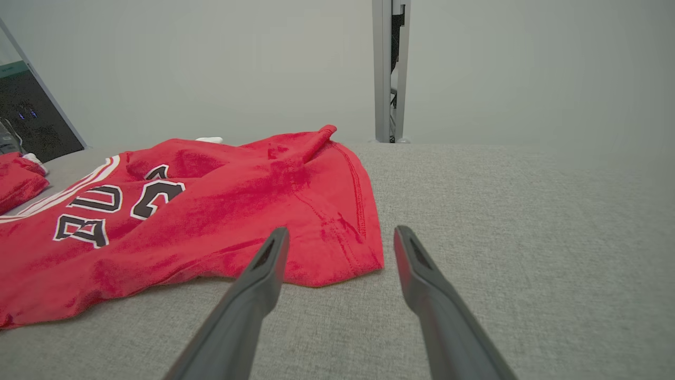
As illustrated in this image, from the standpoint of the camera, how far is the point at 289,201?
0.229m

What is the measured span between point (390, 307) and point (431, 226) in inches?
3.05

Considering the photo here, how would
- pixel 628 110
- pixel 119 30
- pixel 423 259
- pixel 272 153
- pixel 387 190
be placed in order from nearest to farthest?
pixel 423 259
pixel 387 190
pixel 272 153
pixel 628 110
pixel 119 30

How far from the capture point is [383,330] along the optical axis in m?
0.143

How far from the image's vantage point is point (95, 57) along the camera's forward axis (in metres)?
0.647

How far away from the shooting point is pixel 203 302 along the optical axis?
0.166m

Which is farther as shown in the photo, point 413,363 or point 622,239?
point 622,239

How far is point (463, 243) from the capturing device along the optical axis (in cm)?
18.6

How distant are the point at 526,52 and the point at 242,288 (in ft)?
2.032

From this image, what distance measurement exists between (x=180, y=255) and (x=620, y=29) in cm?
71.0

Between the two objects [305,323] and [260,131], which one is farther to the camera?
[260,131]

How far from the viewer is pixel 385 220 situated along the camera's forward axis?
0.211 m

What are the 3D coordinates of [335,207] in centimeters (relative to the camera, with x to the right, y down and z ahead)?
(-0.2, -0.2, 21.6)

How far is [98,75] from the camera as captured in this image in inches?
26.69

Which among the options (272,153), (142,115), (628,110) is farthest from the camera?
(142,115)

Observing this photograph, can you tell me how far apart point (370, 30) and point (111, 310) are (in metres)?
0.573

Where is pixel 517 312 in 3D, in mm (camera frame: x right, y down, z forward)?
(100, 58, 144)

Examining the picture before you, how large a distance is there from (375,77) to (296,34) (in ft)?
0.601

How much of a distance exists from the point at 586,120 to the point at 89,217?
78.1 centimetres

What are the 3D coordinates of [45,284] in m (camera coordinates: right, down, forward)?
(-0.202, 0.052, 0.170)

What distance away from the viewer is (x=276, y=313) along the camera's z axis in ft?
0.511

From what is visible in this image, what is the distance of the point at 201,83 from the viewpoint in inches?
24.89
